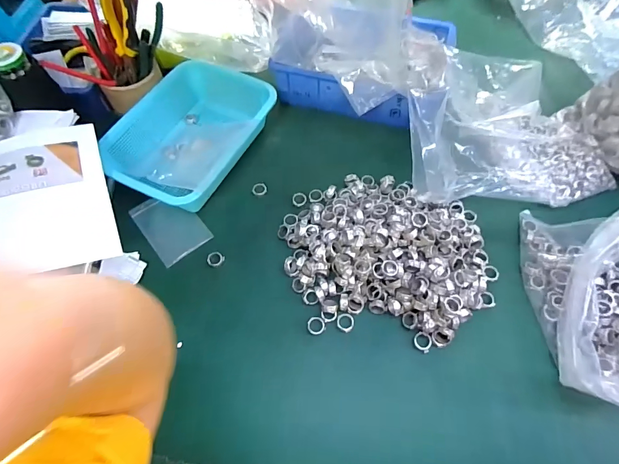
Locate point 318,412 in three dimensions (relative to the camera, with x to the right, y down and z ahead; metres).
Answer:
(0.011, 0.218, 0.434)

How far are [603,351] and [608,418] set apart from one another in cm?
7.4

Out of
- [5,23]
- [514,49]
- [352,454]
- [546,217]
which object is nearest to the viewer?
[352,454]

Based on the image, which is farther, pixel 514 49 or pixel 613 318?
pixel 514 49

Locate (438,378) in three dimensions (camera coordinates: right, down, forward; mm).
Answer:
(158, 181, 441)

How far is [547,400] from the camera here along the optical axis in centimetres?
41.3

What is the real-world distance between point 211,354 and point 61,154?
338 mm

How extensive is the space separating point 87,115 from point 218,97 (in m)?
0.23

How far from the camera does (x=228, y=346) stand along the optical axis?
1.540 feet

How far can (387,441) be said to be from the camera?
0.42 meters

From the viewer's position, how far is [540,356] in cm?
44.8

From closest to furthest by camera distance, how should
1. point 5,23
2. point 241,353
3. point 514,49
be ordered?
point 241,353 < point 514,49 < point 5,23

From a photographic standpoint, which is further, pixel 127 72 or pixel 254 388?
pixel 127 72

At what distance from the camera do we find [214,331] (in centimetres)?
47.6

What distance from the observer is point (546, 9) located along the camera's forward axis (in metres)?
0.72

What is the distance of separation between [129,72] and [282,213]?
1.115 feet

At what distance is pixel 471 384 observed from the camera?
43.3 centimetres

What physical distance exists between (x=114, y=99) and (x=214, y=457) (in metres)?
0.56

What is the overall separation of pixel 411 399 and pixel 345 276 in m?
0.17

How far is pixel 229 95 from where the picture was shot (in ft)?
2.10

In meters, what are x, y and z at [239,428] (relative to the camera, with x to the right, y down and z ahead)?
(-0.084, 0.235, 0.429)

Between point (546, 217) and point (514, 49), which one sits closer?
point (546, 217)

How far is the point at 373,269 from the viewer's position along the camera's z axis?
46.9 cm
